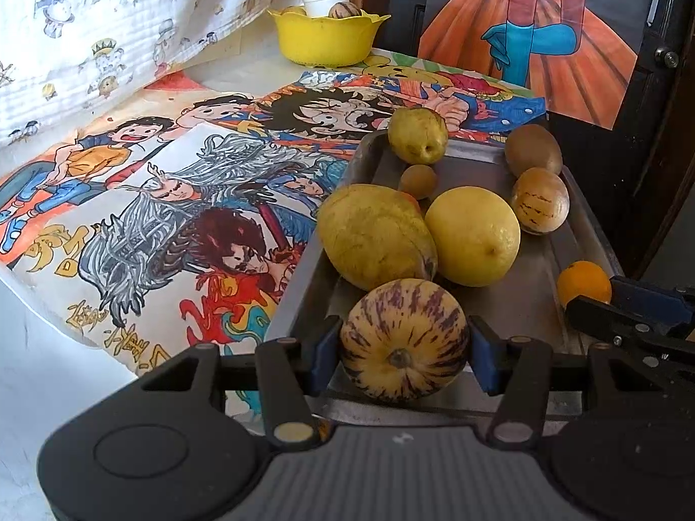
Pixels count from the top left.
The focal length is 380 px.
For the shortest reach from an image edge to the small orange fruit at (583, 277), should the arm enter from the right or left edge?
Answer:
right
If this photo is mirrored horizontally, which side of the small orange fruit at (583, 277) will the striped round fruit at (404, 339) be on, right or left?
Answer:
right
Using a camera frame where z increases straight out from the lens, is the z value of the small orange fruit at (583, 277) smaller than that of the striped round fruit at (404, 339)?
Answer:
no
